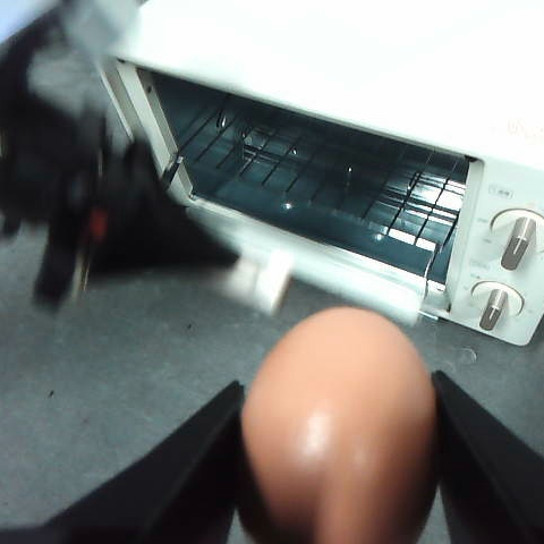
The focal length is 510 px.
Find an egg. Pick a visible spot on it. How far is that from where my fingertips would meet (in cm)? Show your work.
Where the fingertips would meet: at (338, 393), depth ~ 12.3 cm
Egg: at (339, 410), depth ~ 9.2 cm
Ahead = object depth - fingertip depth = 9.2 - 12.3 = -3.1 cm
Right of the fingertips ~ 0.0 cm
Down from the fingertips ~ -0.4 cm
Total distance = sqrt(ahead**2 + right**2 + down**2) = sqrt((-3.1)**2 + 0.0**2 + (-0.4)**2) = 3.1 cm
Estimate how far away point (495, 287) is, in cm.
36.0
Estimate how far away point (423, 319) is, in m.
0.45
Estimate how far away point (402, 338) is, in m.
0.11
